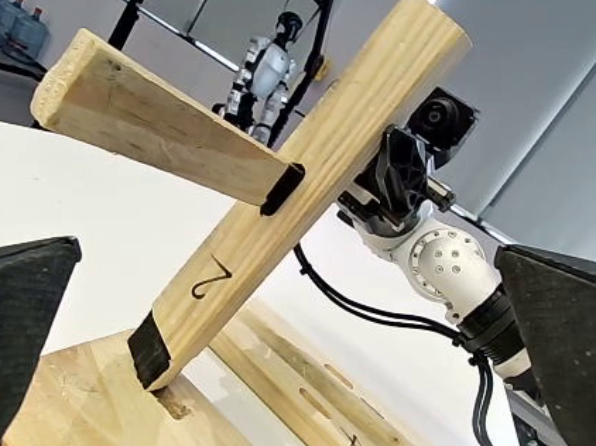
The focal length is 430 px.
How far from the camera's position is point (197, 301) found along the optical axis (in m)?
0.24

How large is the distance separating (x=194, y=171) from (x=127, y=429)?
0.428ft

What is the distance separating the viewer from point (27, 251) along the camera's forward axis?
0.07m

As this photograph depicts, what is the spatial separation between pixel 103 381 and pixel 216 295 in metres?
0.07

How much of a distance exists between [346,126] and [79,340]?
213mm

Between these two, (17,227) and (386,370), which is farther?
(386,370)

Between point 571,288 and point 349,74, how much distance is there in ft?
0.57

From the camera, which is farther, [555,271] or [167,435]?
[167,435]

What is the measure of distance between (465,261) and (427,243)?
32 millimetres

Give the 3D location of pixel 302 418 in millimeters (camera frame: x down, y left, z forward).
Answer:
(139, -3, 306)

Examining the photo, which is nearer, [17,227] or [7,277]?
[7,277]

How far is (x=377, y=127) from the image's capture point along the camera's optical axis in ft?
0.70

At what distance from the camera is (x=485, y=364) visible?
1.160 feet

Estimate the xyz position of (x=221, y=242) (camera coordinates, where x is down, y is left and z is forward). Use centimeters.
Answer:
(1.1, 4.3, 23.6)

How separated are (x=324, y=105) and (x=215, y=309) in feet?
0.41

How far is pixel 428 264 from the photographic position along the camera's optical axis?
34.8 centimetres

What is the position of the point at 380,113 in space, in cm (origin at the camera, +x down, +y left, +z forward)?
(-5.5, -4.1, 21.3)

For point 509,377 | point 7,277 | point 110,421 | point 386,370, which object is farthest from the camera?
point 386,370

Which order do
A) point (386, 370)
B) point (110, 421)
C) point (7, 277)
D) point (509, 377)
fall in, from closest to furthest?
point (7, 277)
point (110, 421)
point (509, 377)
point (386, 370)

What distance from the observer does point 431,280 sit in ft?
1.15

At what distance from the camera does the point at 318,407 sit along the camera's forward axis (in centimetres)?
31.9

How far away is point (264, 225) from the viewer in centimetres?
22.5

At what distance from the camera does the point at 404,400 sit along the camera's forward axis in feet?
1.52
